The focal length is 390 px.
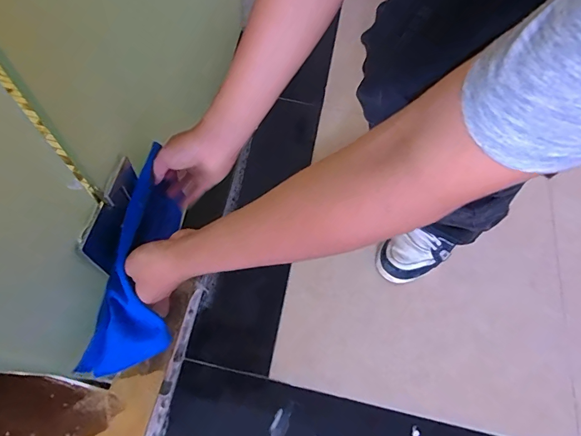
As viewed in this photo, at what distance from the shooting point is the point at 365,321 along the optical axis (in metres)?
0.748

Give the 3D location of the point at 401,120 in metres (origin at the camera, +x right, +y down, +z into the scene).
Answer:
(0.066, -0.059, 0.238)

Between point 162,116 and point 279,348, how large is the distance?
1.447 ft

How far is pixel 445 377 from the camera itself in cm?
71.6

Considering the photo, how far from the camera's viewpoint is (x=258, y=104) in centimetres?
41.2

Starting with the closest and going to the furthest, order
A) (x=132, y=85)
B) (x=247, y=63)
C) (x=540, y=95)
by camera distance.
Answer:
(x=540, y=95)
(x=247, y=63)
(x=132, y=85)

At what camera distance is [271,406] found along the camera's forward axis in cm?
67.0

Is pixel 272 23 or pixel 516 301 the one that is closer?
pixel 272 23

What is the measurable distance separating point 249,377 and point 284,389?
64mm

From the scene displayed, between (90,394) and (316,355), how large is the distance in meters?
0.366

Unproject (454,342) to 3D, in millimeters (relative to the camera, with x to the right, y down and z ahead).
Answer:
(296, 226, 745)

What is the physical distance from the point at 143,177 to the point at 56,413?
0.345 metres

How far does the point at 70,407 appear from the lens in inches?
20.49

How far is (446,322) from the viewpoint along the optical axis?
762 mm

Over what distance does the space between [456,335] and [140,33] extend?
0.732 m

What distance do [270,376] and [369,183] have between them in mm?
539

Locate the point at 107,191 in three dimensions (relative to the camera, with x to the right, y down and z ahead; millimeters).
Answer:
(-189, -28, 389)

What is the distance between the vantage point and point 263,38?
37.2cm

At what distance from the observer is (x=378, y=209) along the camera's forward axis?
236 mm

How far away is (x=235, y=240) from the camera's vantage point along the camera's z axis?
1.099 ft

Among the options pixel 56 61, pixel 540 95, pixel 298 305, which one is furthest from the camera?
pixel 298 305

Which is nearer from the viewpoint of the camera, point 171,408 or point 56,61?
point 56,61

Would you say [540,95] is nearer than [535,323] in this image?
Yes
